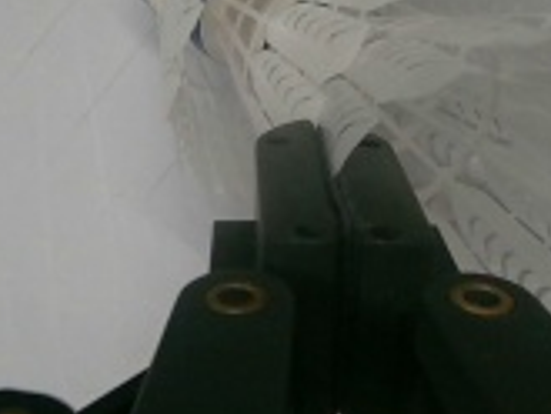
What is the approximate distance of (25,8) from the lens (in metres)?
0.209

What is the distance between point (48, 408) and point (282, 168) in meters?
0.047

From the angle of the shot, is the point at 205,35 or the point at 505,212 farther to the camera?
the point at 205,35

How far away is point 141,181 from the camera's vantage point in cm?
17.8

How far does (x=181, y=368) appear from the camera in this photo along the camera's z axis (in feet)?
0.210

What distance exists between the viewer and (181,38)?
14.9 cm

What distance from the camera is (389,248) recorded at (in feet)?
0.260

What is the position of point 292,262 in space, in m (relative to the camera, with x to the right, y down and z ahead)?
(0.002, 0.006, 0.081)

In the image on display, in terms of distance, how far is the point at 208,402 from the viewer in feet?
0.198

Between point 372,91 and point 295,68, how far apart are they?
15 millimetres

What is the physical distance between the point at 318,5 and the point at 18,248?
0.344ft

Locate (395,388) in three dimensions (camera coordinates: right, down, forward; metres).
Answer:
(0.013, 0.020, 0.082)

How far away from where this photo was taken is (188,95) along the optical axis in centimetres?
15.5

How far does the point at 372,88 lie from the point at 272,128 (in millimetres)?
17

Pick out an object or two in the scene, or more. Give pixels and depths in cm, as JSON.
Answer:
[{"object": "shuttlecock", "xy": [389, 81], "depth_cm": 11.0}]

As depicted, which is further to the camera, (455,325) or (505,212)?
(505,212)

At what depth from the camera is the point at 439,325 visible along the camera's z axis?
70 mm
